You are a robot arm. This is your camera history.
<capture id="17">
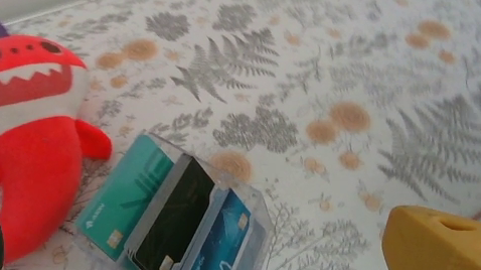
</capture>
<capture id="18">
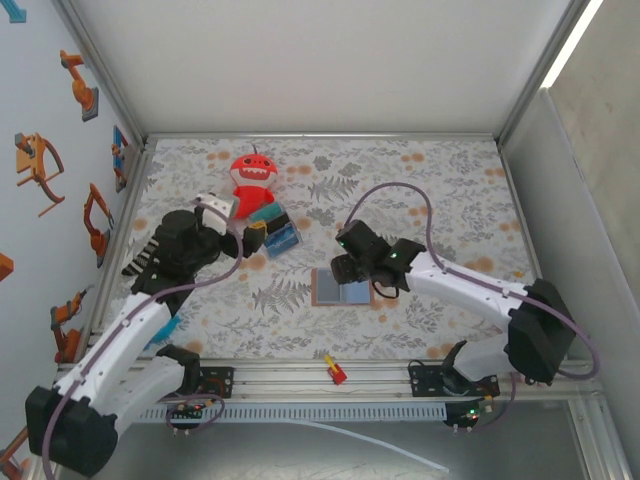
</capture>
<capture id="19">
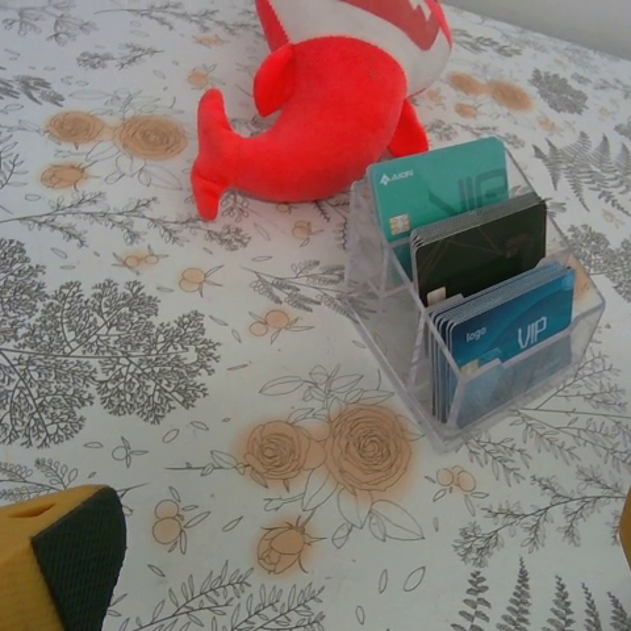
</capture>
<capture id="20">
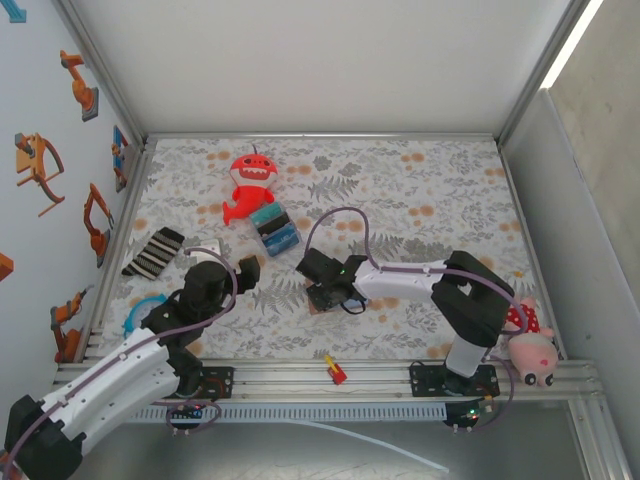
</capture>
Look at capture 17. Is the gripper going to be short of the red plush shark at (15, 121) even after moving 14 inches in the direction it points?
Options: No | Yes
No
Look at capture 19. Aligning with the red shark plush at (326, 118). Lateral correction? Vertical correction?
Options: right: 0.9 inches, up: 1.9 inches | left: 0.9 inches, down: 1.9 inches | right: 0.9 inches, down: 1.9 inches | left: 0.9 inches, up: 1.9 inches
left: 0.9 inches, up: 1.9 inches
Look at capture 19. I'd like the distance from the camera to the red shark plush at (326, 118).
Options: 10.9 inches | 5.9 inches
10.9 inches
